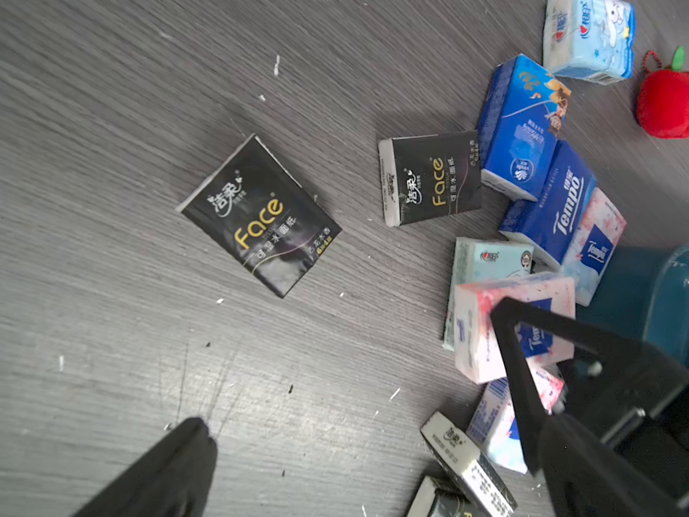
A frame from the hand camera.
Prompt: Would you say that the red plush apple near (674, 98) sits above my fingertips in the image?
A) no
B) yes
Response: B) yes

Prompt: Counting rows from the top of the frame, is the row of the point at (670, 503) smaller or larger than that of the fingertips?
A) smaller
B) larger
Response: B) larger

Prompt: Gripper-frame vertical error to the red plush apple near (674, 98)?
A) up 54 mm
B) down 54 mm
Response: A) up 54 mm

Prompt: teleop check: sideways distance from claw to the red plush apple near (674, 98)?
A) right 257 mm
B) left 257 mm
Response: A) right 257 mm

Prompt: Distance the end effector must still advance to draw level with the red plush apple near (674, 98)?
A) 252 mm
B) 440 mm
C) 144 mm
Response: A) 252 mm

